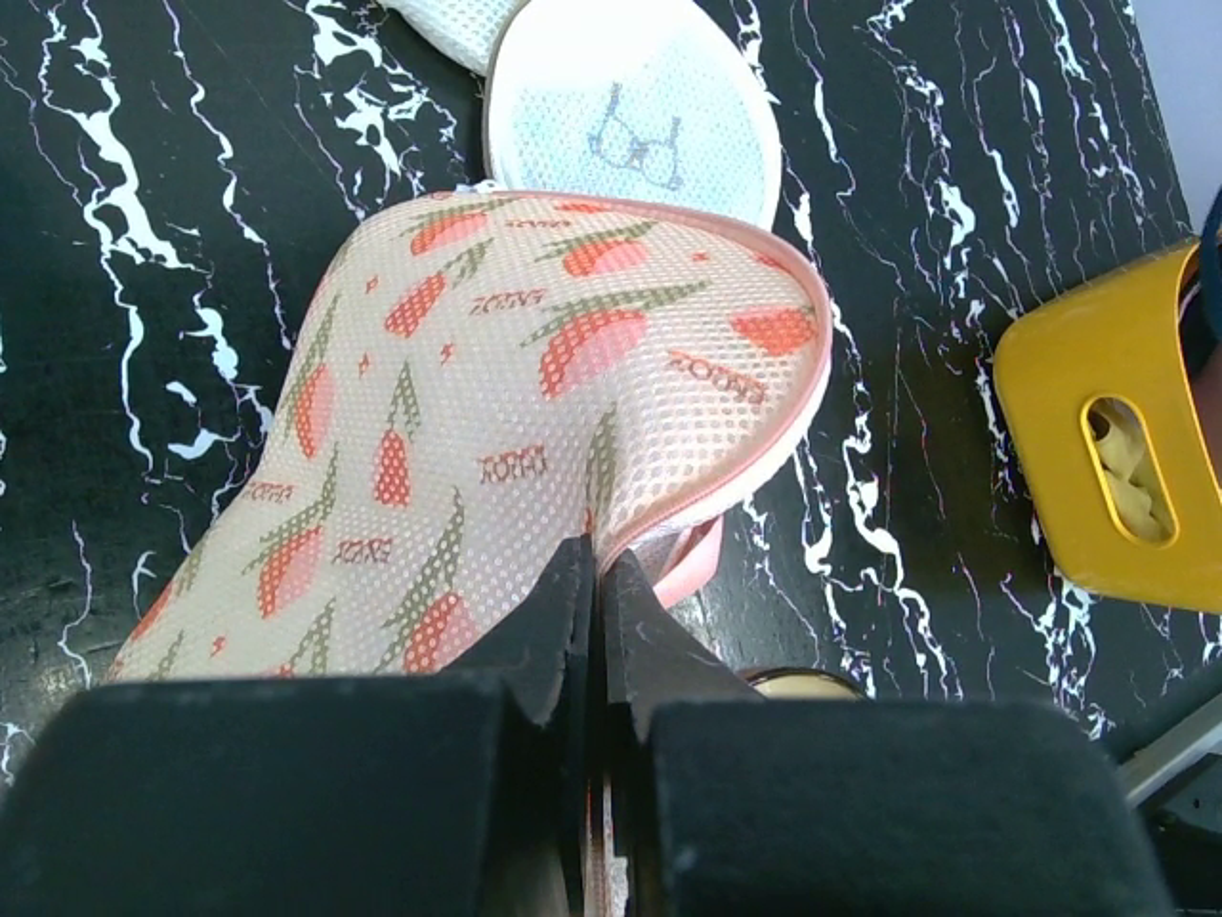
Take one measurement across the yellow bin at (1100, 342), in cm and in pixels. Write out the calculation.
True span: about 18.1 cm
Opposite edges: (1093, 283), (1123, 597)
Apparent span = sqrt((1123 - 1093)^2 + (597 - 283)^2) = 315 px
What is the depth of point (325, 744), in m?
0.03
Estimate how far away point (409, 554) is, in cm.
17.5
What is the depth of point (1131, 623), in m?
0.50
